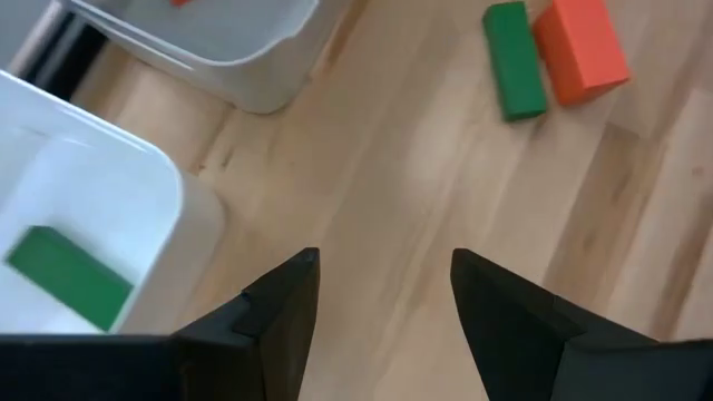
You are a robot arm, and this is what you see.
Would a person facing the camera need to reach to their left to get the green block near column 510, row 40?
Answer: yes
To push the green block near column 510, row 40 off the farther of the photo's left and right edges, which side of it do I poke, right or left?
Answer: right
